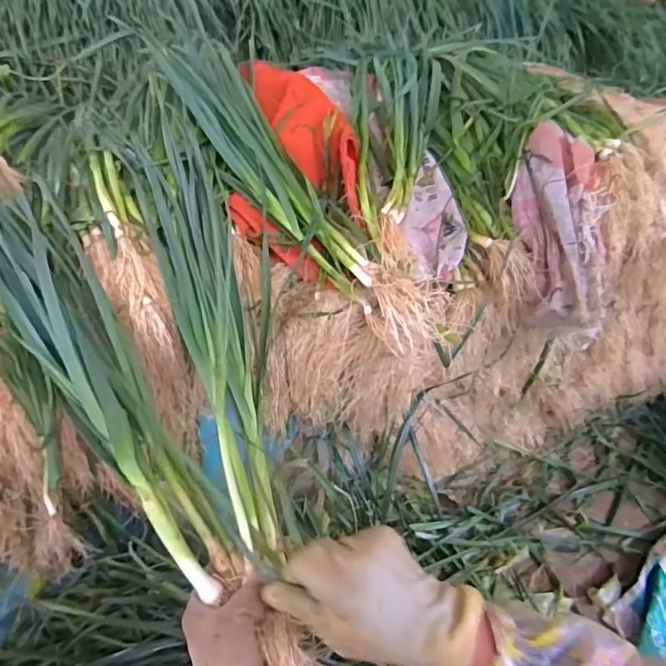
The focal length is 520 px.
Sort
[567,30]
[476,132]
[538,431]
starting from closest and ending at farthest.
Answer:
[476,132]
[538,431]
[567,30]

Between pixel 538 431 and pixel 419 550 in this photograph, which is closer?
pixel 419 550

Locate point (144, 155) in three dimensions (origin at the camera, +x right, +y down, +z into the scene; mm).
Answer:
(-250, -235, 683)

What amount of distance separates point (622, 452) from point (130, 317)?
105.6cm

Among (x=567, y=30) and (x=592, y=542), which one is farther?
(x=567, y=30)

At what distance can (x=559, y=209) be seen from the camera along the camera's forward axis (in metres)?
0.662

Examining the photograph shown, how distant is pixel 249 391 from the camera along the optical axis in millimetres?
523

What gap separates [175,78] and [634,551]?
1.143 m

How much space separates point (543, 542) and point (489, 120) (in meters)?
0.762

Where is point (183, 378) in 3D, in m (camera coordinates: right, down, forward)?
(-0.172, 0.052, 0.592)

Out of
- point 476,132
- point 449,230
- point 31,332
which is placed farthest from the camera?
point 476,132

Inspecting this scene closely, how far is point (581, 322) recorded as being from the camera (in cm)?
69.5

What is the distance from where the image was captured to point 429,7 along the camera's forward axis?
1547 millimetres

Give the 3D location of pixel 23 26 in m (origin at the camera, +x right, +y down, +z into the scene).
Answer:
(-0.744, -0.738, 1.240)

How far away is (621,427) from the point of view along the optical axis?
45.33 inches

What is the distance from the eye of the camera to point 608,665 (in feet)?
1.142

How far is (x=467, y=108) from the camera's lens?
0.849m

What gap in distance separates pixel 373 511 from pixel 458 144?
1.938 ft

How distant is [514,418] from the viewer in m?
1.057

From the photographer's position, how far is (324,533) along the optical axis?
0.781m

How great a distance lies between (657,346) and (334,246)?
31.42 inches

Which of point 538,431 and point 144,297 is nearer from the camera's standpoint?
point 144,297

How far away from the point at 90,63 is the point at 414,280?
46.65 inches
